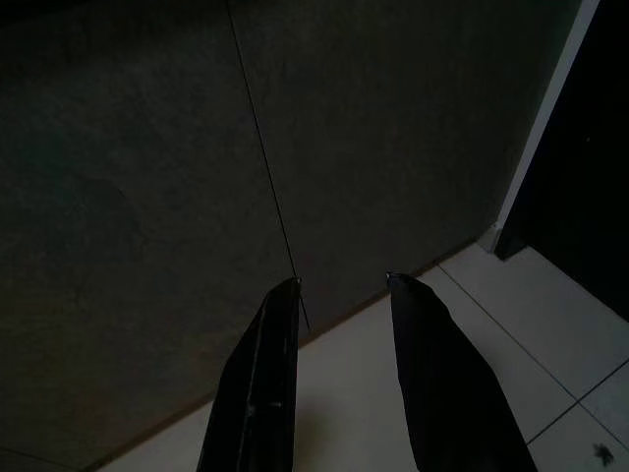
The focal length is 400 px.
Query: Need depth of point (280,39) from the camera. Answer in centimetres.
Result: Maybe 40.4 cm.
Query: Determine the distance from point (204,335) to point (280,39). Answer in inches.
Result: ~19.2 in
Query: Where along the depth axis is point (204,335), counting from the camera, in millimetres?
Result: The depth is 675 mm.
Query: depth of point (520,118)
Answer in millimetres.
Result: It's about 757 mm away.
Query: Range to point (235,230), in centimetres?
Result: The camera is 54.9 cm from point (235,230).
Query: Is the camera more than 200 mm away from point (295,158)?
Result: Yes.
